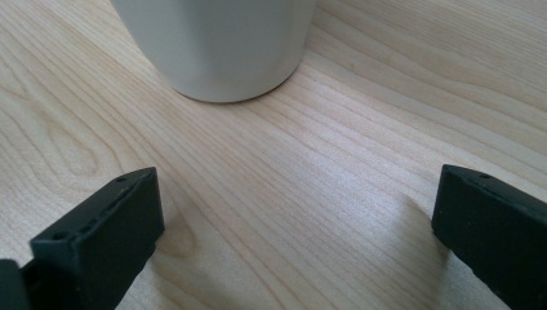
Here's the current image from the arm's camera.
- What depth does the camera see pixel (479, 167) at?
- approx. 10.6cm
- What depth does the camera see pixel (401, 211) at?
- approx. 9.8cm
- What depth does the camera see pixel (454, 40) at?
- approx. 13.7cm
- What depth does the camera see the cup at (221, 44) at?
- approx. 8.8cm
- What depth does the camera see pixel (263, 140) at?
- approx. 11.1cm
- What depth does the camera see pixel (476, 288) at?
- approx. 8.7cm
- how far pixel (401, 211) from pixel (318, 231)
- approx. 3.1cm
